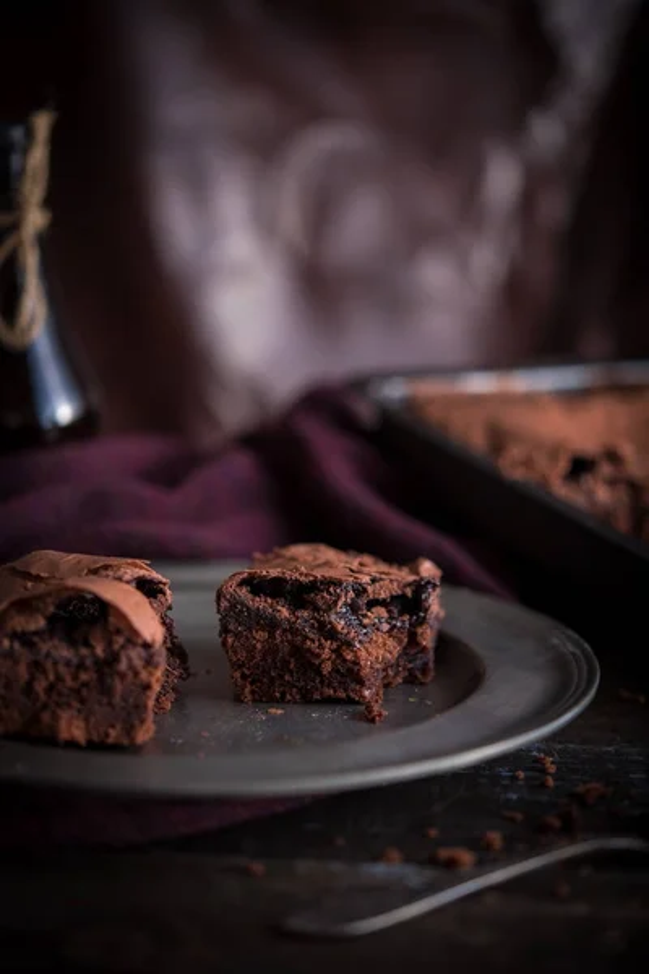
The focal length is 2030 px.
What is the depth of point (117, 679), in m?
0.578
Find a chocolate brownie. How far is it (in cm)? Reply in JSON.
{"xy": [328, 625], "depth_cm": 63.2}
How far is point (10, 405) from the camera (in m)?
0.837
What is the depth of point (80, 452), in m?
0.840
